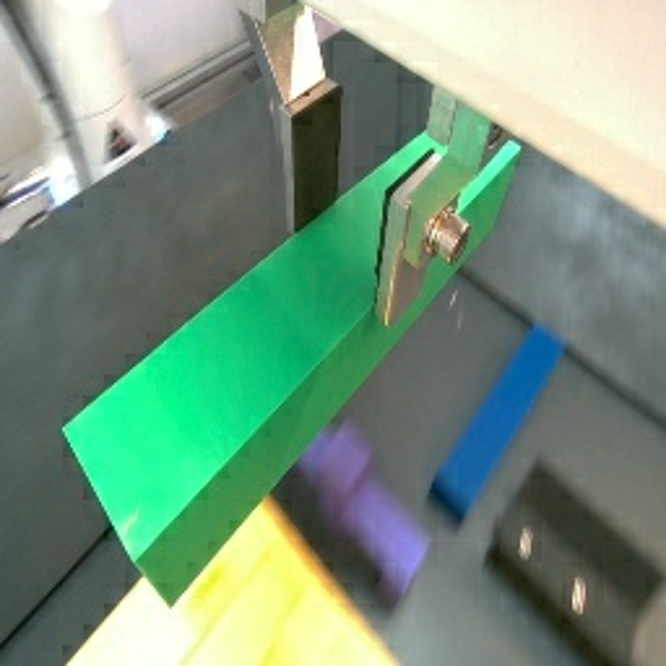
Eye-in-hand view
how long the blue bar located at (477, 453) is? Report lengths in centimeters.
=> about 19.7 cm
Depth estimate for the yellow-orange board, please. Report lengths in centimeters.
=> about 31.6 cm
